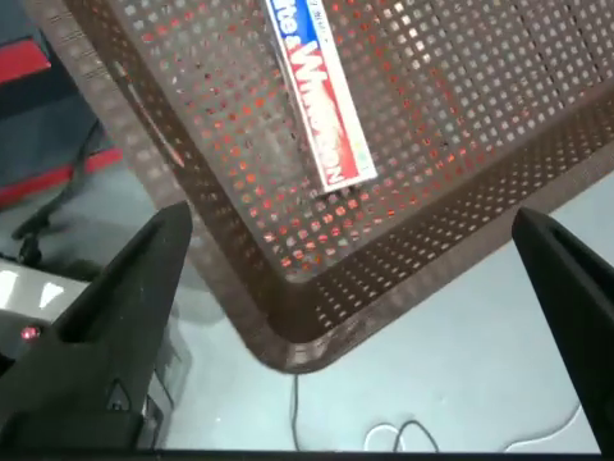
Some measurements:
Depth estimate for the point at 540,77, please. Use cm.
Approximately 32.8 centimeters
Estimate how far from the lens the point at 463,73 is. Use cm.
Approximately 32.3 centimeters
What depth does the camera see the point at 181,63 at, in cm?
Approximately 30.0 centimeters
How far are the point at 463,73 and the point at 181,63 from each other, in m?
Approximately 0.214 meters
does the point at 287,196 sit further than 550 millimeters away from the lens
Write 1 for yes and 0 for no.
0
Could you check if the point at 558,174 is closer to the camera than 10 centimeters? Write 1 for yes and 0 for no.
0
